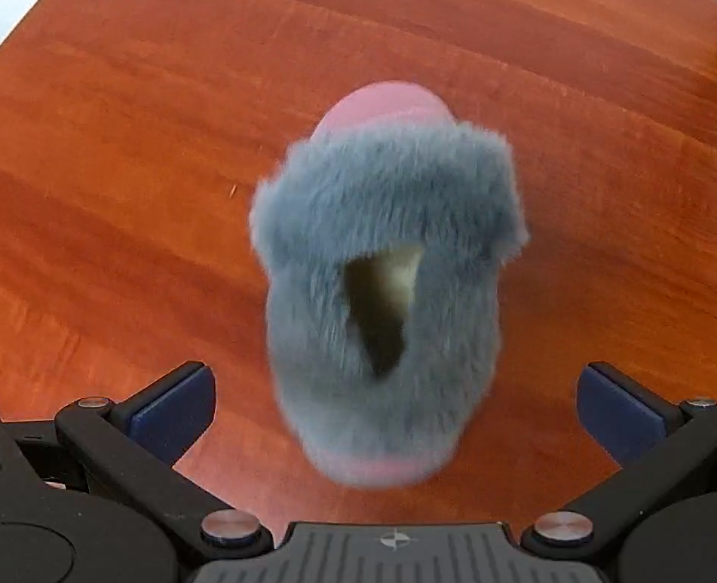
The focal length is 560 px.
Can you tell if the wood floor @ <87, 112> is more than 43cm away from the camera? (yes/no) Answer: no
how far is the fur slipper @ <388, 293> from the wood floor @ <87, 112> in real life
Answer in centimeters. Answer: 24.3cm
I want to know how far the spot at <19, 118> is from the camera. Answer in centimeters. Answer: 30.4cm
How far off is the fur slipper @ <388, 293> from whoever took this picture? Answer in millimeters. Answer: 174mm
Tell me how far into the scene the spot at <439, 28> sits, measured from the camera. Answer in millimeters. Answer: 319mm
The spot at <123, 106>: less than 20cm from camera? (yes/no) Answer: no
